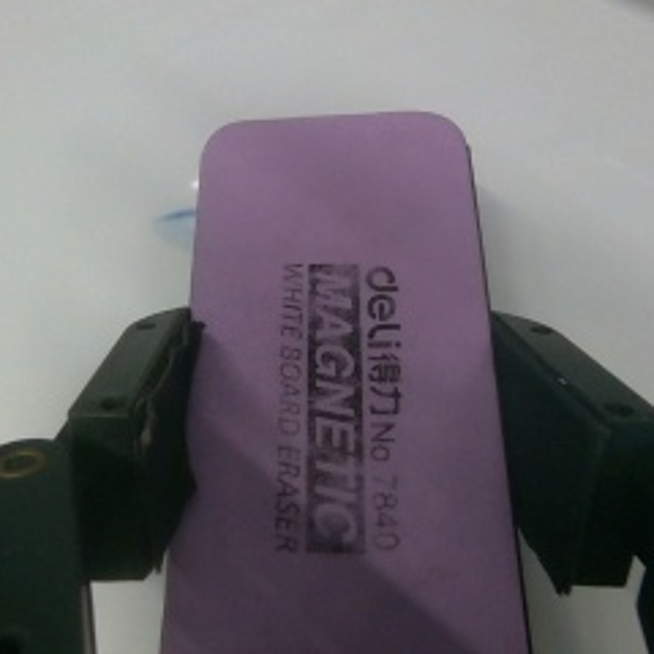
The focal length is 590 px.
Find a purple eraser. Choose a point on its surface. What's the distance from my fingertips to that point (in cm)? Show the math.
Where the fingertips would meet: pixel (323, 361), depth ≈ 11.2 cm
Purple eraser: pixel (344, 551), depth ≈ 7.9 cm
Forward = object depth − fingertip depth = 7.9 − 11.2 = -3.3 cm
Right of the fingertips ≈ 0.0 cm
Down from the fingertips ≈ 2.3 cm
Straight-line distance = √(forward² + right² + down²) = √((-3.3)² + 0.0² + 2.3²) = 4.0 cm
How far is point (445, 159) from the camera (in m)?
0.095
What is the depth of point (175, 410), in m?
0.083
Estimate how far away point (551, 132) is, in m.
0.142
